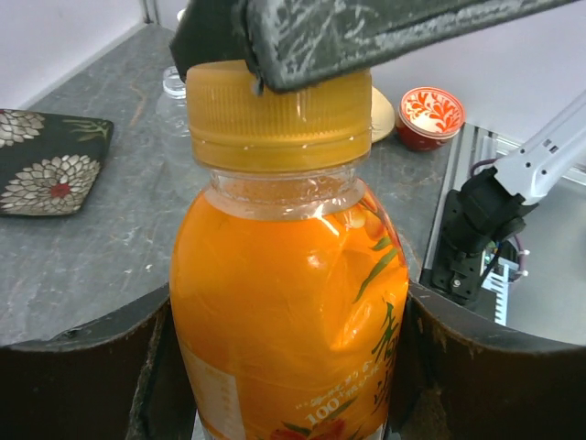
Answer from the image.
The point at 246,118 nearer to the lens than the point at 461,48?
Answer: yep
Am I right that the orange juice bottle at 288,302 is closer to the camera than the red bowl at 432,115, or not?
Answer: yep
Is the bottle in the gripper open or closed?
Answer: Closed, with its cap on.
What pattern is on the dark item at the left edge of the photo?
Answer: It has large pale flowers with many petals on a dark background.
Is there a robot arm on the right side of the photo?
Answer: Yes, part of one.
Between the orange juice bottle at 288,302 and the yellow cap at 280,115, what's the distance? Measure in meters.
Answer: 0.035
